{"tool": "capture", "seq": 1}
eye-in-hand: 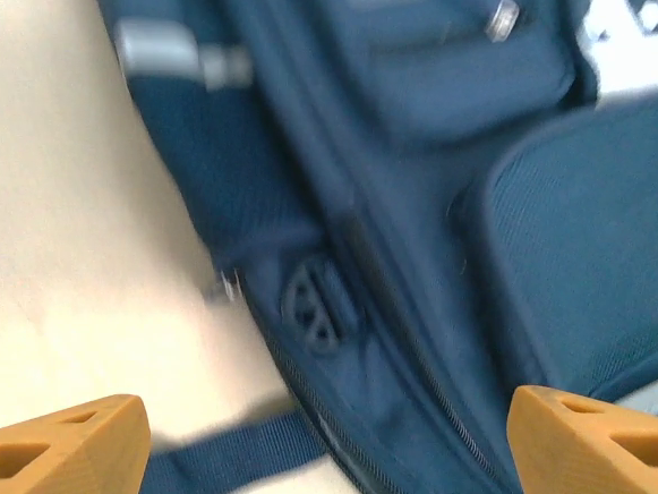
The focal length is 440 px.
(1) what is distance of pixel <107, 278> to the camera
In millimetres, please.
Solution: Around 159 mm.
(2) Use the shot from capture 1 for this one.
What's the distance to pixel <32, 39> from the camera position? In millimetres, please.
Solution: Around 164 mm.
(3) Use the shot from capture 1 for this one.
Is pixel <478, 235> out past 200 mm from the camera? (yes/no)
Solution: no
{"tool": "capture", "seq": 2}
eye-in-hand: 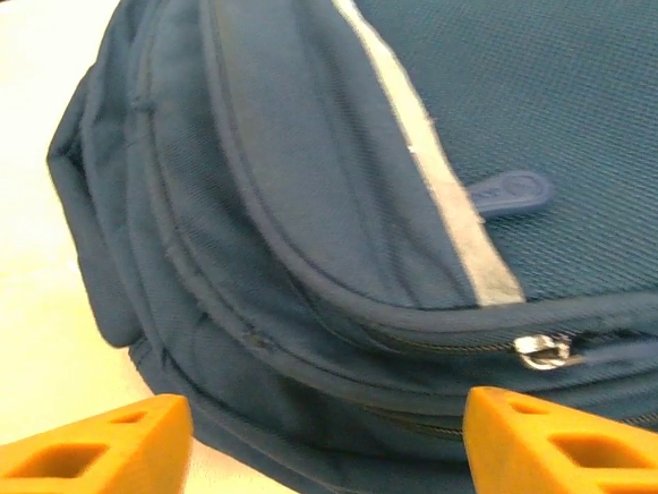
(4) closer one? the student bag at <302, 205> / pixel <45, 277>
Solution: That's the student bag at <302, 205>.
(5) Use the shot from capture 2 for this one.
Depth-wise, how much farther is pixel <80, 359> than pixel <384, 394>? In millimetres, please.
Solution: Around 105 mm, I think.
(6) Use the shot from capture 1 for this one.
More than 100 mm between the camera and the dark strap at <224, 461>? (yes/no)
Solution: yes
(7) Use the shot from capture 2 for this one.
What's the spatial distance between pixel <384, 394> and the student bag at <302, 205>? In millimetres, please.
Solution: Straight line: 53 mm.
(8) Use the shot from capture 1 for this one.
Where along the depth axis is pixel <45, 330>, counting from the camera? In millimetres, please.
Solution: The depth is 147 mm.
